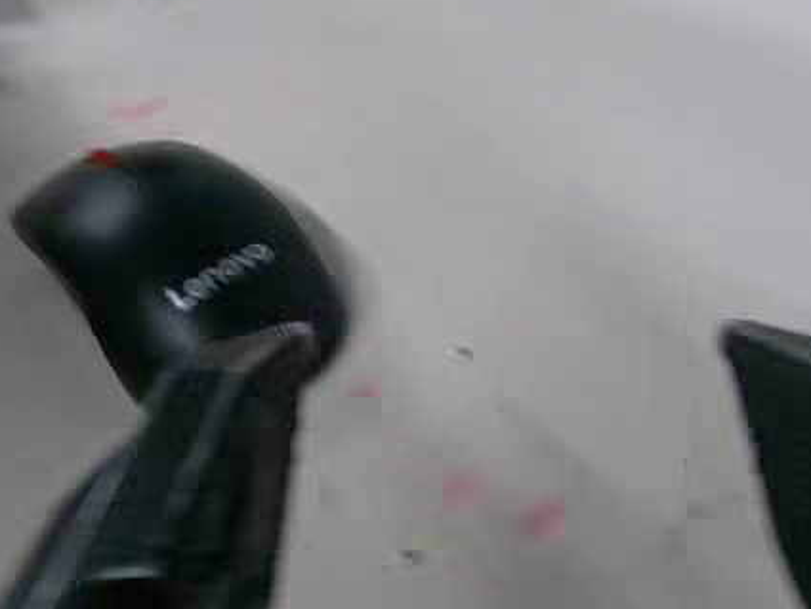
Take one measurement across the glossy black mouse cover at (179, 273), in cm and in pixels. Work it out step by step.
True size ≈ 5.9 cm
Opposite edges: (94, 333), (282, 202)
Size in the image = √((282 − 94)² + (333 − 202)²) = 229 px
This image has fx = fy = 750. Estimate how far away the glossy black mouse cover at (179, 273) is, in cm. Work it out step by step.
Distance = focal length × true size / size in the image = 750 × 5.9 / 229 = 19.3 cm
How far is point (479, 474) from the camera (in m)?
0.163
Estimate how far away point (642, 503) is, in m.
0.152
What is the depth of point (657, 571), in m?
0.138
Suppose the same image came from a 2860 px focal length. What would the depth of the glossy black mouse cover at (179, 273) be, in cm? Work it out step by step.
Distance = focal length × true size / size in the image = 2860 × 5.9 / 229 = 73.7 cm
